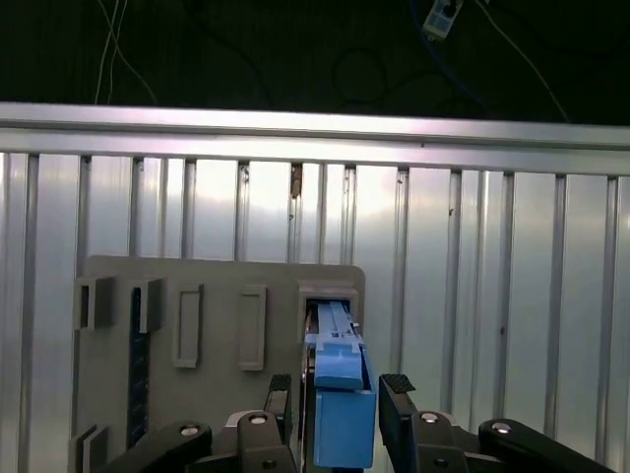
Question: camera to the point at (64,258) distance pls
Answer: 293 mm

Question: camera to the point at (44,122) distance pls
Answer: 291 mm

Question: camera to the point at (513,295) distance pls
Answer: 294 mm

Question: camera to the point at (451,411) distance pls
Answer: 294 mm

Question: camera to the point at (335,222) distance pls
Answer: 294 mm

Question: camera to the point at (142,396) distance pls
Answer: 276 mm

